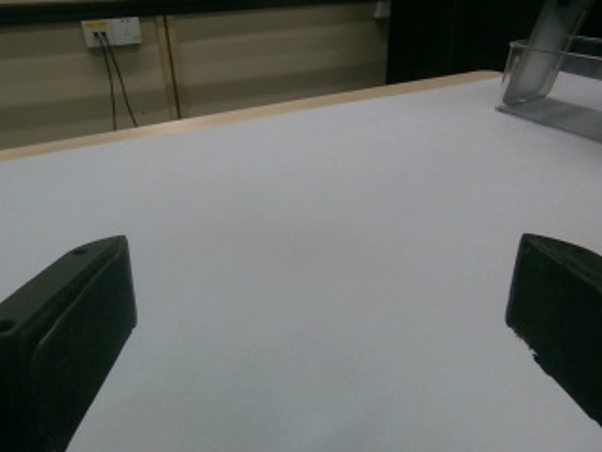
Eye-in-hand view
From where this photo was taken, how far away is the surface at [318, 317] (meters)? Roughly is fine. Around 0.21 meters
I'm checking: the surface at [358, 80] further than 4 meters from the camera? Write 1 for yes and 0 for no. 0
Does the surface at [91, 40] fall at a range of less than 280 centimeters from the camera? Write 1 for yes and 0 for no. 1
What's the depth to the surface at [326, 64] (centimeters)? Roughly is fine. Around 175 centimeters
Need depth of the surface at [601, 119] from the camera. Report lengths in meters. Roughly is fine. Around 0.40 meters
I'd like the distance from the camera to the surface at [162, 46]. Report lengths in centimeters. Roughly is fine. Around 137 centimeters
